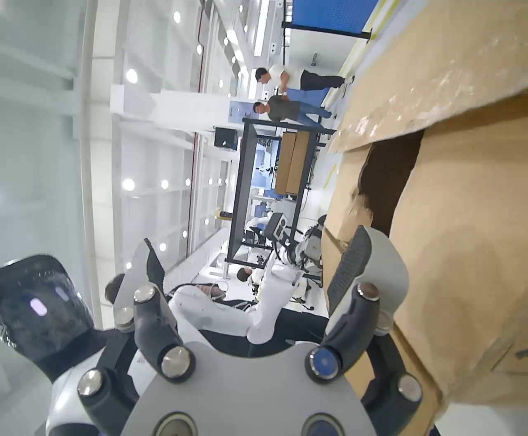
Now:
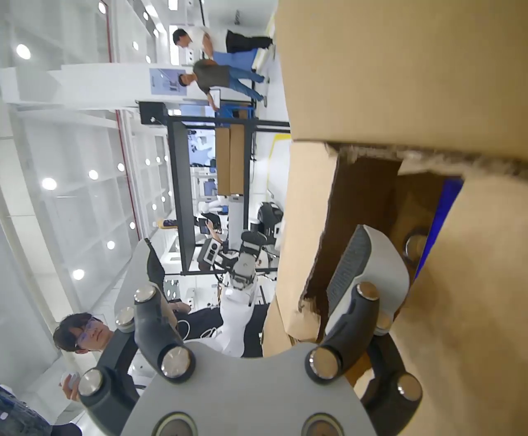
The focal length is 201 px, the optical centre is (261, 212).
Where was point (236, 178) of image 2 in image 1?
[294, 178]
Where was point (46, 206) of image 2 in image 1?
[122, 202]
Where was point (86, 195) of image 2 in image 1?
[155, 199]
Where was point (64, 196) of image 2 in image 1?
[137, 197]
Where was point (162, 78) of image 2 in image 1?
[239, 109]
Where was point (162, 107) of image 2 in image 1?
[234, 134]
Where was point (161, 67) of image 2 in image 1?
[240, 100]
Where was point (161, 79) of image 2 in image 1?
[238, 110]
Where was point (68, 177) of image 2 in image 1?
[144, 182]
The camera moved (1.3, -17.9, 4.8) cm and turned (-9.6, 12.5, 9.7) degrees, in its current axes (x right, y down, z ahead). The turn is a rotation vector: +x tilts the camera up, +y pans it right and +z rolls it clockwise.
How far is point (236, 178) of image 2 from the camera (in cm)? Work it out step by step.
In image 1: (294, 178)
Lens distortion: small
Without the rotation = (294, 178) rotated by (9.6, -12.5, -9.7) degrees = (241, 141)
Parallax in y = 141 - 178 = -37 px
Pixels from centre = 141 - 212 = -71 px
Depth = (focal length · move down - pixels from centre · move ahead) / parallax = (201 · (-17.9) - (-71) · 4.8) / (-37) = (-3597.9 - (-340.8)) / (-37) = -3257.1 / (-37) = 88.0 cm
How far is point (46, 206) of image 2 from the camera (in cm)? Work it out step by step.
In image 1: (122, 202)
Lens distortion: too large to triangulate
Depth by eye ≈ 323.4 cm
